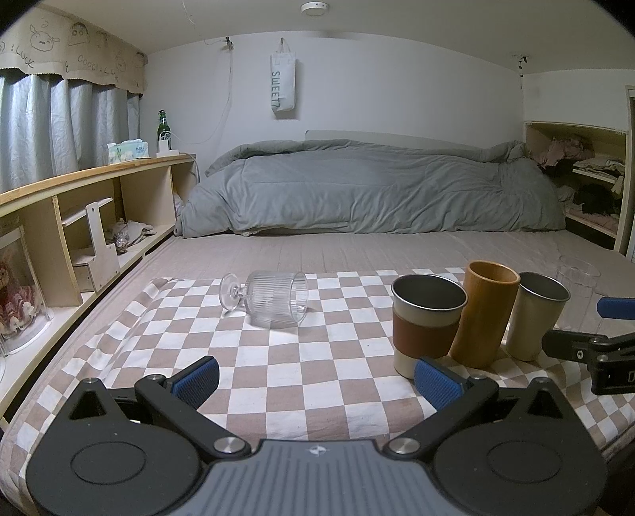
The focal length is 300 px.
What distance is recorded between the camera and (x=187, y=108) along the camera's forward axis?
1181 mm

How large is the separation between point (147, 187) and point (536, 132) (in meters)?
2.212

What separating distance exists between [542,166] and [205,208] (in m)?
1.817

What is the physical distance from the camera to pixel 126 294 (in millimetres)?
599

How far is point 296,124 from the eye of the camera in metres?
1.295

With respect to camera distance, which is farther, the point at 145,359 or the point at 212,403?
the point at 145,359

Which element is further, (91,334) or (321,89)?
(321,89)

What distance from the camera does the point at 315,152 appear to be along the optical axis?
1.242m

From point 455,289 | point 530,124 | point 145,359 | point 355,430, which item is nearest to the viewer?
point 355,430

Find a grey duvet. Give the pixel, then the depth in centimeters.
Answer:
[369, 191], 111.8 centimeters

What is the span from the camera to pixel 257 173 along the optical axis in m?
1.104

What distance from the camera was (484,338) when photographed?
308mm

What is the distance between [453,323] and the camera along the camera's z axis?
276 millimetres

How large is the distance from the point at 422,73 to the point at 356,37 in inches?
15.75

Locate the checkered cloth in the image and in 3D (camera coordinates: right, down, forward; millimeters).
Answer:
[302, 369], at (-18, 94, 340)

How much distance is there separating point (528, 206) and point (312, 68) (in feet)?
4.137

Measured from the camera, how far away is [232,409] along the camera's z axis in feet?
0.927

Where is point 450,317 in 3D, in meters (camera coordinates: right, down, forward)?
(0.129, 0.028, 0.267)

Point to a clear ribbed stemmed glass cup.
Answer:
(274, 299)

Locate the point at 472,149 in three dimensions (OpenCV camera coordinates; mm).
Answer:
(855, -771, 1345)
